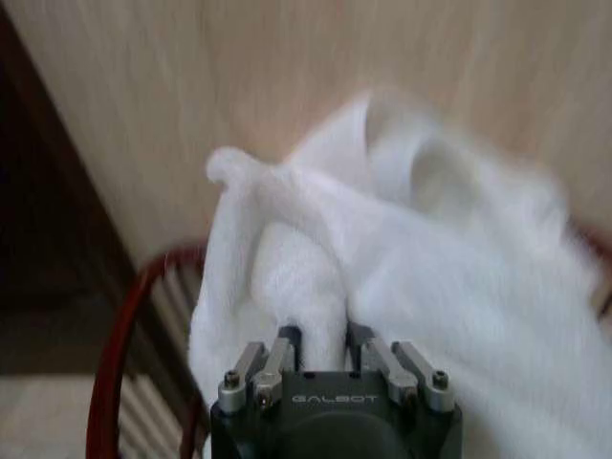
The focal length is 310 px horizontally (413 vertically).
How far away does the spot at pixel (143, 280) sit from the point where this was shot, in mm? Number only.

307

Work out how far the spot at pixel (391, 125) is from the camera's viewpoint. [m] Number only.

0.203

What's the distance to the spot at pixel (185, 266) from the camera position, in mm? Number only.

303

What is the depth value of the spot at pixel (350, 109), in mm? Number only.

204

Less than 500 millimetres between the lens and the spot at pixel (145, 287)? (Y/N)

Y

